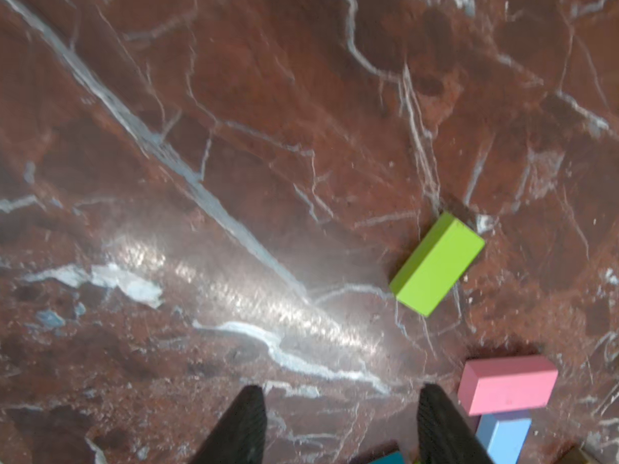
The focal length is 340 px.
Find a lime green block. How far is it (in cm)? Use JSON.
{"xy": [450, 247], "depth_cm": 17.6}
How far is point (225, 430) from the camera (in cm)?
7.6
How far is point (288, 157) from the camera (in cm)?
15.7
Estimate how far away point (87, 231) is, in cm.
14.8
